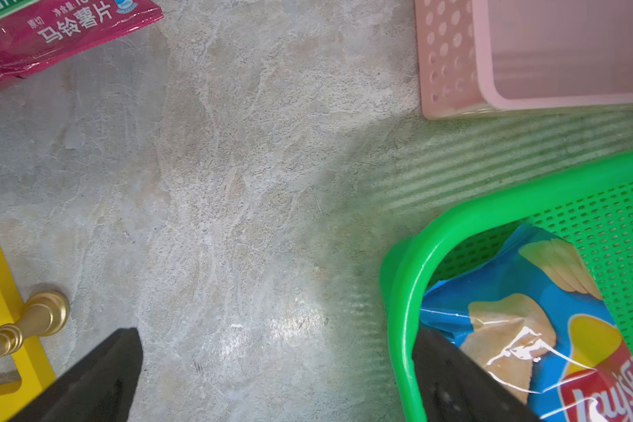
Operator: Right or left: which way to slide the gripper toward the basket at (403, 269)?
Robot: right
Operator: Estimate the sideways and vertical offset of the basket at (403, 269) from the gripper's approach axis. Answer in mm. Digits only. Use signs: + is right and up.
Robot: (66, -29)
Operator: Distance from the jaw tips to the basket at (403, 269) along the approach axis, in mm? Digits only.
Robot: 57
